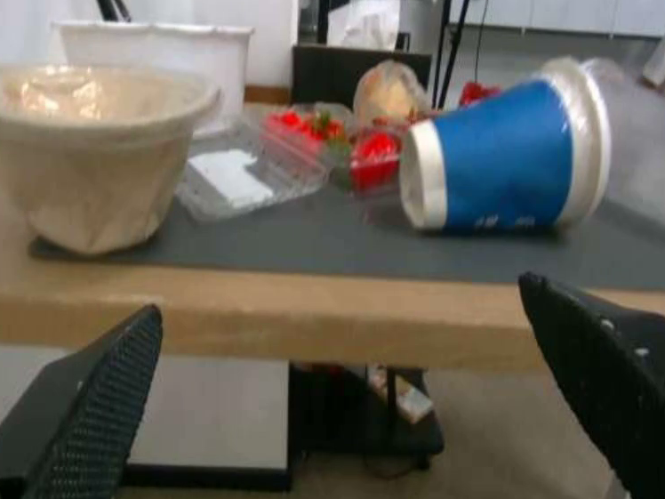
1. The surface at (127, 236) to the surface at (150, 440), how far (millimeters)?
884 mm.
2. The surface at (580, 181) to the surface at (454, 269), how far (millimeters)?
100 mm.
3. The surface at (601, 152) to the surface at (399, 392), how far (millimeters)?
1023 mm.
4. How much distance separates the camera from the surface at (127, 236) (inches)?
9 in.
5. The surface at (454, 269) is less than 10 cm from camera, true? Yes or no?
No.
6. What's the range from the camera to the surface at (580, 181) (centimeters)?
28 cm.
